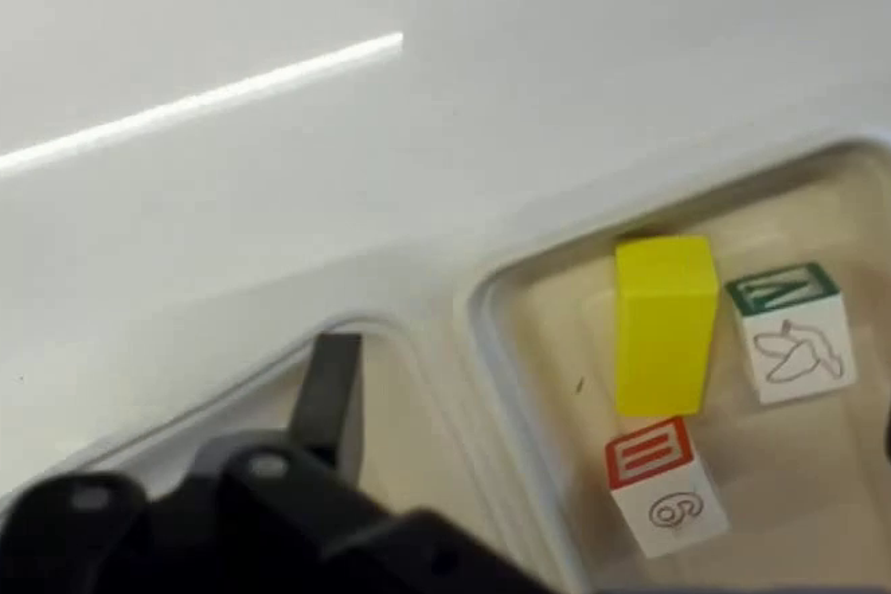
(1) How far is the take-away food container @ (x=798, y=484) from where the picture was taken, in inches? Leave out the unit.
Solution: 14.0
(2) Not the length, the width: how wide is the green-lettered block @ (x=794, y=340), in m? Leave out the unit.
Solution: 0.031
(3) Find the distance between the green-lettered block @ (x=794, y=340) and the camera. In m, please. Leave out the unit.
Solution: 0.299
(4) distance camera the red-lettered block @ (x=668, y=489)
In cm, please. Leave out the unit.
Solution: 32.4
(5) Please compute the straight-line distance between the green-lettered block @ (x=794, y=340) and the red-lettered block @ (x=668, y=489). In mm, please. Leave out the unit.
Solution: 65
